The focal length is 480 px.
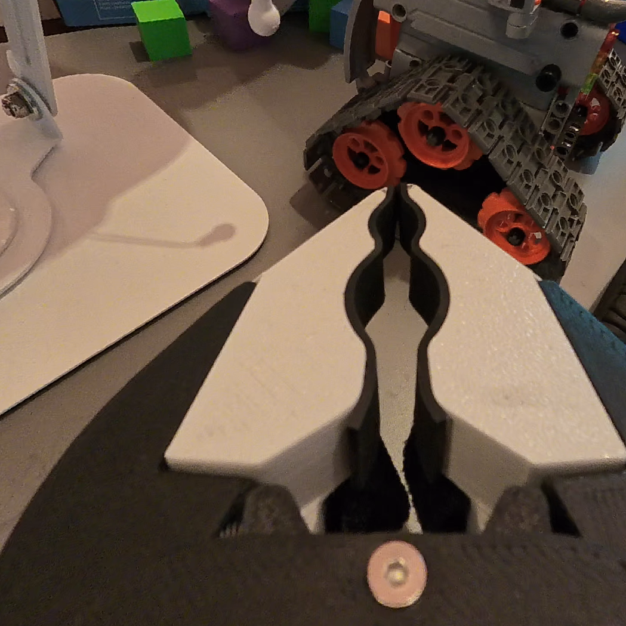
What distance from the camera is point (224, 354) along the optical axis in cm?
8.5

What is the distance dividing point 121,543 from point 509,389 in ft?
0.174

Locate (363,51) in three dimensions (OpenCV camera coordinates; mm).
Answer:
(24, -123, 209)

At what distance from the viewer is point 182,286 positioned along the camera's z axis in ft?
0.687

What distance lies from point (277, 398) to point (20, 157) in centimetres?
22.8

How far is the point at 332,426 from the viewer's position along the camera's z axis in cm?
7.2

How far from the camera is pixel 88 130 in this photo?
0.259m

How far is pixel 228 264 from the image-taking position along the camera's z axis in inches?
8.46

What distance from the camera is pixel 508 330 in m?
0.080

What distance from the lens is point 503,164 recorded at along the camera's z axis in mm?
160

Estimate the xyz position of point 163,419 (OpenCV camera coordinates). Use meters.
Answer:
(-0.020, 0.014, 0.077)

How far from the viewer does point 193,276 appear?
0.695 ft

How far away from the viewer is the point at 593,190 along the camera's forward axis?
0.788 ft

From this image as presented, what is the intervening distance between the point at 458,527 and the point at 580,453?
0.362 feet

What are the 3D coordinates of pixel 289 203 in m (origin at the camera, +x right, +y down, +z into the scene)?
(-0.010, -0.055, 0.237)
